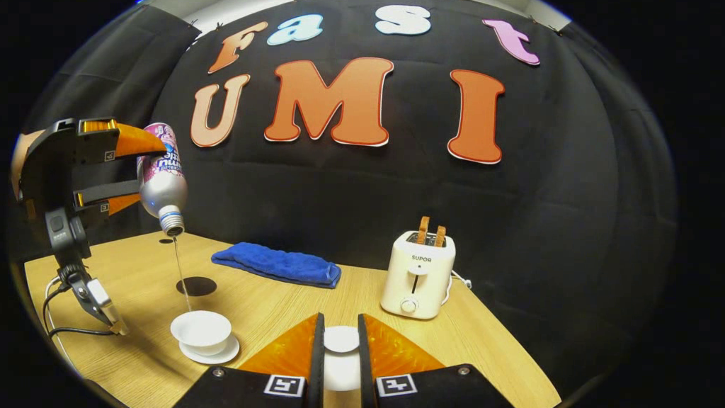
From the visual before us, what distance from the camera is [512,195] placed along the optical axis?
50.4 centimetres

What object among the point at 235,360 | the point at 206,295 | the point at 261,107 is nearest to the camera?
the point at 235,360

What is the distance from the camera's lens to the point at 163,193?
0.602ft

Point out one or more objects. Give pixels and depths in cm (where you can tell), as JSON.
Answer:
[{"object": "blue folded cloth", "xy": [277, 265], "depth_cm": 57.0}, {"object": "wooden table", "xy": [492, 367]}, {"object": "bottle", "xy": [162, 184], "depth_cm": 18.3}, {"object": "dark round coaster", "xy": [197, 285], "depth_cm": 40.1}, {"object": "cream toaster", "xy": [416, 283], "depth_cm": 37.8}, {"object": "white teacup lid", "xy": [341, 339], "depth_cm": 10.6}]

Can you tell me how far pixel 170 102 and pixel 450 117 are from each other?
128.9 cm

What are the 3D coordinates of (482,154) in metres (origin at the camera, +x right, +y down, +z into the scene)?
(0.308, -0.147, 0.511)

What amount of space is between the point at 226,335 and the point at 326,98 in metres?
0.678

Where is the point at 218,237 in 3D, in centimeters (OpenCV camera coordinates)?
(-55.5, 14.2, 74.5)

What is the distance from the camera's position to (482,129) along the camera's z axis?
19.67 inches

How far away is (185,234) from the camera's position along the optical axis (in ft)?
2.498

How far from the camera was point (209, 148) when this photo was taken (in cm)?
71.7

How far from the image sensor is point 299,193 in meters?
0.665

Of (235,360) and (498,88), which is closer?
(235,360)

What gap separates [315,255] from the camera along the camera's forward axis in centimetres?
69.6

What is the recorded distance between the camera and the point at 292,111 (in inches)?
24.79

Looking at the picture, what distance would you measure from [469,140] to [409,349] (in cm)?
55.9

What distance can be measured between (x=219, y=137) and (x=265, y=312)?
28.54 inches

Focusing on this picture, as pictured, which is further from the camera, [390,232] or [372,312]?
[390,232]
